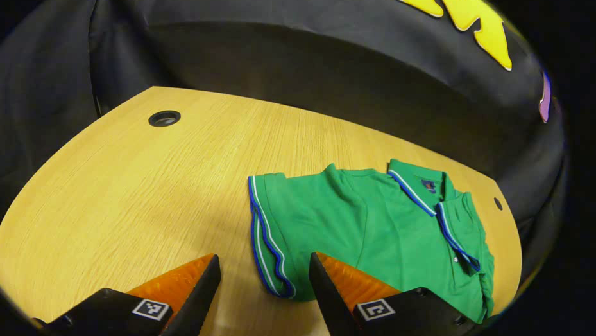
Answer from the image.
Let me know the depth of the shirt at <374, 235>. Reply in plain English. Answer: 20.3 centimeters, roughly.
How far does the camera sit from the spot at pixel <276, 218>? Reply in plain English. Answer: Somewhere near 19.0 centimeters.
Give the depth of the spot at pixel <169, 37> relative to the camera. Reply in plain English. Answer: Looks like 26.5 centimeters.
Which is at less depth: the spot at pixel <367, 306> or the spot at pixel <270, 144>? Reply in plain English. Answer: The spot at pixel <367, 306>.
Depth reading at the spot at pixel <119, 175>? Reply in plain English. Answer: Looks like 16.9 centimeters.
Who's farther from the camera here, the spot at pixel <135, 176> or the spot at pixel <272, 102>? Reply in plain English. Answer: I think the spot at pixel <272, 102>.
How far would I have to move to get from the shirt at <374, 235> to the spot at pixel <169, 37> in a straight line? Reply in plain English. Answer: Somewhere around 50.8 centimeters.
